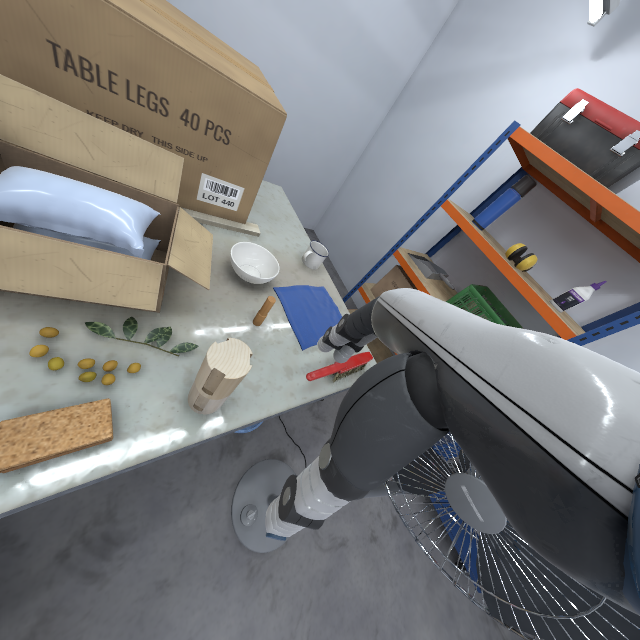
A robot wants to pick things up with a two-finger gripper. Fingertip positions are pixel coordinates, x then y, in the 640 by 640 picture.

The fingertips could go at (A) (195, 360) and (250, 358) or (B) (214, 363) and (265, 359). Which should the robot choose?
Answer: A

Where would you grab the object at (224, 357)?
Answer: [[199, 352], [250, 378]]

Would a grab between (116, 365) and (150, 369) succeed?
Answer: No

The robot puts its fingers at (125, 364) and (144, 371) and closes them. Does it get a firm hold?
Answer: Yes

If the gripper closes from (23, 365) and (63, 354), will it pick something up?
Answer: No

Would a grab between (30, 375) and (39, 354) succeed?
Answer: No

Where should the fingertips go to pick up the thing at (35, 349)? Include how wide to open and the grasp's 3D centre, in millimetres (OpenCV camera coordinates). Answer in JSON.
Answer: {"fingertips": [[19, 358], [59, 346]], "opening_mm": 45, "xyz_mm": [-461, 53, 386]}

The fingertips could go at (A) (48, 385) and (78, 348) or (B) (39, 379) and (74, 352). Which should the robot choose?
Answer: B

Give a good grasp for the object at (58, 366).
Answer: [[38, 383], [70, 346]]

